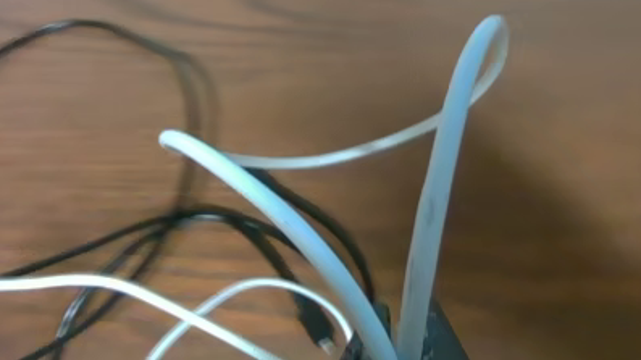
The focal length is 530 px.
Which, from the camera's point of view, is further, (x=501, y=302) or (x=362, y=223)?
(x=362, y=223)

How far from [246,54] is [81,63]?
116 mm

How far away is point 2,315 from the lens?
1.038 feet

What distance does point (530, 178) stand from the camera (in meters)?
0.32

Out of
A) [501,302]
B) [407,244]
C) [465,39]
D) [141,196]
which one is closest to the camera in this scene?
[501,302]

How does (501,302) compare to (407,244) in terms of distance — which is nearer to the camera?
(501,302)

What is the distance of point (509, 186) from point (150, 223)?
221 millimetres

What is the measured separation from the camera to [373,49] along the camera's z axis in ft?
1.24

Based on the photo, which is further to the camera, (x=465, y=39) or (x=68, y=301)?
(x=465, y=39)

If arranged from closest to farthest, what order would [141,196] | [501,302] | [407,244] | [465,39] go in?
[501,302], [407,244], [141,196], [465,39]

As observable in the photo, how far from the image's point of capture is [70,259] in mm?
328

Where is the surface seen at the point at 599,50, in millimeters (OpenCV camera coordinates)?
(205, -95, 359)

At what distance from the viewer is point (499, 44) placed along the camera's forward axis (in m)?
0.37

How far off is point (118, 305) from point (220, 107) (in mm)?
139

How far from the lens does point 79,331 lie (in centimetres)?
30.8

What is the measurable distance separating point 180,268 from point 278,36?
0.18 m

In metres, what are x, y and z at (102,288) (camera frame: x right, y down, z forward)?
(-0.122, 0.061, 0.317)

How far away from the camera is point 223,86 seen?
0.37 meters

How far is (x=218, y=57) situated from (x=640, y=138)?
298 millimetres

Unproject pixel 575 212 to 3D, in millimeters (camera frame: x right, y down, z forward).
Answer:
(158, 20, 306)

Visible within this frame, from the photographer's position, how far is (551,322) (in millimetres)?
279

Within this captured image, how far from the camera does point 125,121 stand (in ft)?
1.21

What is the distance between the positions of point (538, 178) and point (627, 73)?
11.4 cm
